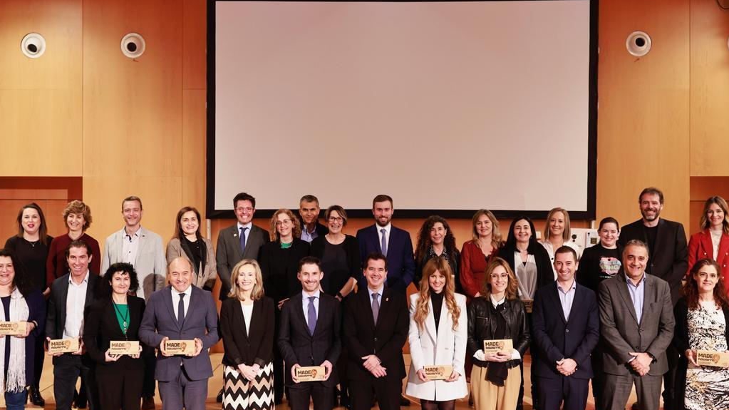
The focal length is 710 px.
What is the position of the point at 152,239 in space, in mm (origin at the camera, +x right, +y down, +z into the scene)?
(-1515, 249, 5037)

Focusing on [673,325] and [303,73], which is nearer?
[673,325]

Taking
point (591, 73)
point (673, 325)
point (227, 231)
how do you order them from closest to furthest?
point (673, 325)
point (227, 231)
point (591, 73)

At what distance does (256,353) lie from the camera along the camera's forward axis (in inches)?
170

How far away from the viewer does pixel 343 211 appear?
5006mm

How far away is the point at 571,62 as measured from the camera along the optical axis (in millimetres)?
6810

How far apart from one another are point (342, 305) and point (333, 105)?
9.40 feet

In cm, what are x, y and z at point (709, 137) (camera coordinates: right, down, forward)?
(332, -65, 690)

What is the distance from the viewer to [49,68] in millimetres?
6922

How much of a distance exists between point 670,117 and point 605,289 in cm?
321

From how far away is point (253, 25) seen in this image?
6824 mm

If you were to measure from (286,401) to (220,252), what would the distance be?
3.83 ft

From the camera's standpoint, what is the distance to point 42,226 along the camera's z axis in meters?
5.08

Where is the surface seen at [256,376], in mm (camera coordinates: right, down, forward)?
(-657, 1048, 4313)

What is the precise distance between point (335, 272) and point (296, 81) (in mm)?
2563

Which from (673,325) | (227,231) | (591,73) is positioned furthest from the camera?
(591,73)

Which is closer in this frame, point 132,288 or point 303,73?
point 132,288

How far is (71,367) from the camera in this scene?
14.3 ft

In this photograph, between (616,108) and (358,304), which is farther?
(616,108)

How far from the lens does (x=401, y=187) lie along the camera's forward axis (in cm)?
688

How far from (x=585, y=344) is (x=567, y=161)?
9.54ft

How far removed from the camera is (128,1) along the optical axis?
6.94 m

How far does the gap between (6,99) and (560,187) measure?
5.45 metres
